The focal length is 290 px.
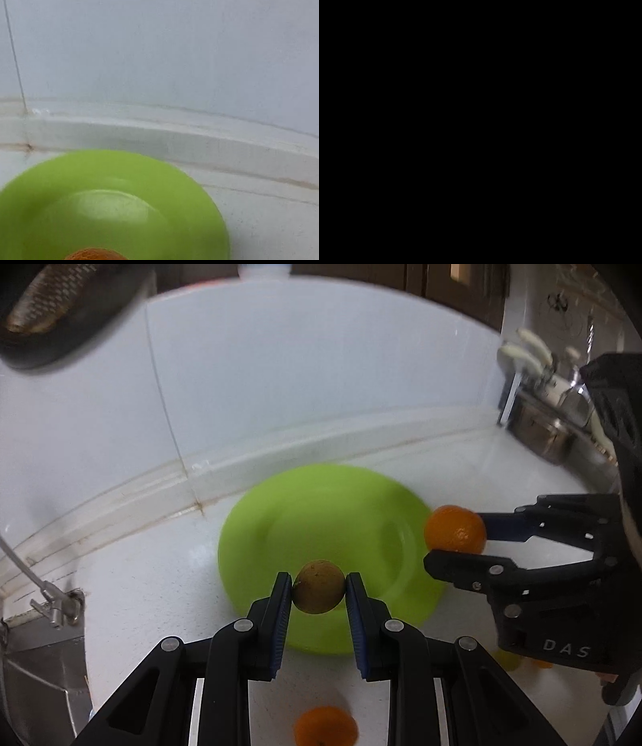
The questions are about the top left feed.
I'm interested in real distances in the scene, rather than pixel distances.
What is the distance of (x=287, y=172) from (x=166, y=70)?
6.96 inches

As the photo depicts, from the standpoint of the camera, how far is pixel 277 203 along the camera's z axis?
0.30m

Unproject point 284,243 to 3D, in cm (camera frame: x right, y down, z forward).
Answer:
(12.6, 9.9, 25.4)

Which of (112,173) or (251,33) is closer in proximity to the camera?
(251,33)

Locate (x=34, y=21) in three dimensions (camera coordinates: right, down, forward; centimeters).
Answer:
(-11.6, -11.7, 26.6)

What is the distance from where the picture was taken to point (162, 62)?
0.29 m

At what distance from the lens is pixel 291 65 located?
27.2 cm

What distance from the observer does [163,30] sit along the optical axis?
269 millimetres

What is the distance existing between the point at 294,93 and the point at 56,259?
280 mm

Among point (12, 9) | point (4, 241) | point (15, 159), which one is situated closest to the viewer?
point (4, 241)

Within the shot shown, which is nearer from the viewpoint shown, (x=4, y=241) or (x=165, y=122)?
(x=4, y=241)

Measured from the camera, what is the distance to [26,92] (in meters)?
0.31

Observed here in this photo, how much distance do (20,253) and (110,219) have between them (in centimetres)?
8.5

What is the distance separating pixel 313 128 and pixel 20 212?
0.32 metres

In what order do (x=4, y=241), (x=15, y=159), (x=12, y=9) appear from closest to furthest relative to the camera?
1. (x=4, y=241)
2. (x=12, y=9)
3. (x=15, y=159)

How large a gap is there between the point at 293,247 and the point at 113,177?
192 mm

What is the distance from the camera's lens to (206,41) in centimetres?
27.1

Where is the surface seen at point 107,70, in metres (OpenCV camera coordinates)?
(-0.050, -0.062, 0.296)

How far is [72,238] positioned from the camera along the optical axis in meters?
0.23

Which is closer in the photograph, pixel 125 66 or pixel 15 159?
pixel 125 66

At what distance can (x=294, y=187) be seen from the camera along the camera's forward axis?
1.063 feet

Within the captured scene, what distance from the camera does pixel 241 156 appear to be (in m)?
0.32

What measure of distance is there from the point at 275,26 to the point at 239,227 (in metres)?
0.19
